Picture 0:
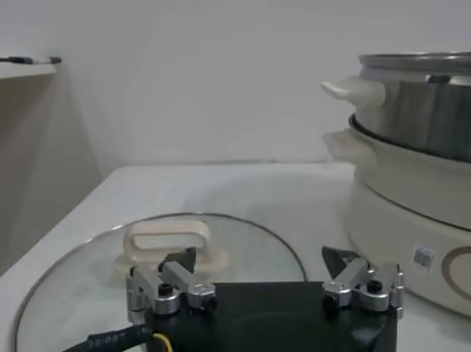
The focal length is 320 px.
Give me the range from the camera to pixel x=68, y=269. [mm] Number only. 359
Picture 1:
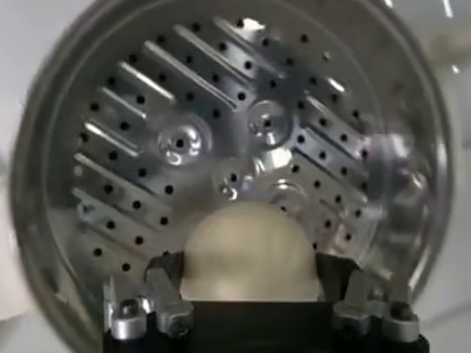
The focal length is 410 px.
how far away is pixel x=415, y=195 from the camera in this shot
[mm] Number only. 314
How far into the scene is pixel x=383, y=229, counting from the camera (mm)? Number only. 334
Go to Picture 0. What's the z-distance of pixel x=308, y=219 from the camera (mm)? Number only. 448
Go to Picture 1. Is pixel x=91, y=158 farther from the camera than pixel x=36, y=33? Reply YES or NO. NO
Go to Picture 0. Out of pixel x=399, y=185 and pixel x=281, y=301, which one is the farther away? pixel x=399, y=185
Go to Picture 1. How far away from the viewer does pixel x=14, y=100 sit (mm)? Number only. 402
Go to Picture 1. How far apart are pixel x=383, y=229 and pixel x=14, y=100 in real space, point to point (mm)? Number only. 366
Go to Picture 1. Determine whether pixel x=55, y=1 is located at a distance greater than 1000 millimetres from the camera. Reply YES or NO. NO
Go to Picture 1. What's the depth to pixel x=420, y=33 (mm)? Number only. 509
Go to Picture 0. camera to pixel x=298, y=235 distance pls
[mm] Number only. 412
